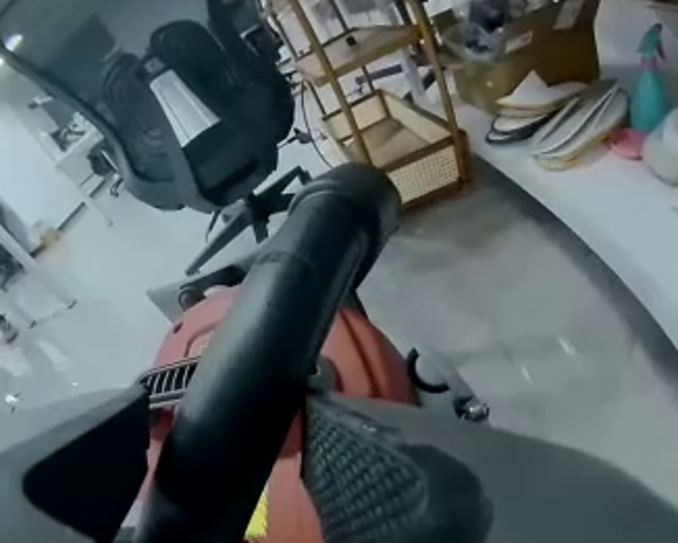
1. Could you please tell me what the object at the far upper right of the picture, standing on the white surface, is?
A spray bottle
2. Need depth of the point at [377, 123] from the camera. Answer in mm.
1290
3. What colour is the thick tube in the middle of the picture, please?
The thick tube is black.
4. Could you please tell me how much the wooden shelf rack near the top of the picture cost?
I'm sorry, but the photo doesn't show how much the rack cost.
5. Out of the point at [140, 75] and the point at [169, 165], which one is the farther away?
point at [169, 165]
